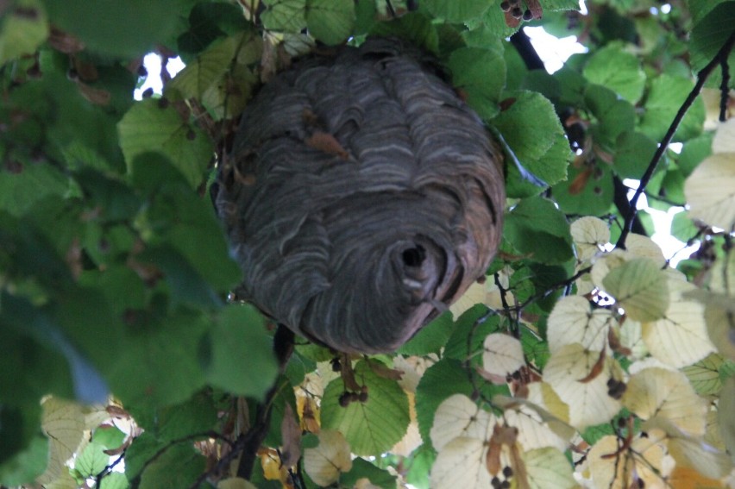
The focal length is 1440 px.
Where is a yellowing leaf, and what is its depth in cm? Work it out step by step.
Pixel: (666, 399)
Opposite edges: (629, 381), (705, 418)
Size in the image = √((705 - 629)² + (418 - 381)²) = 85 px
Actual size ≈ 8.0 cm
Depth = focal length × actual size / size in the image = 1440 × 8.0 / 85 = 135.5 cm
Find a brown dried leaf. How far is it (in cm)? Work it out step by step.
Pixel: (290, 438)
Opposite edges: (289, 404), (291, 466)
Size in the image = √((291 - 289)² + (466 - 404)²) = 62 px
Actual size ≈ 6.0 cm
Depth = focal length × actual size / size in the image = 1440 × 6.0 / 62 = 139.4 cm
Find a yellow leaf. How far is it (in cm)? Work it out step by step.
Pixel: (578, 391)
Opposite edges: (560, 348), (602, 422)
Size in the image = √((602 - 560)² + (422 - 348)²) = 85 px
Actual size ≈ 8.0 cm
Depth = focal length × actual size / size in the image = 1440 × 8.0 / 85 = 135.5 cm
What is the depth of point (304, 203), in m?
1.367
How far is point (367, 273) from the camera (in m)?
1.335
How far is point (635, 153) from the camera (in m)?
1.779
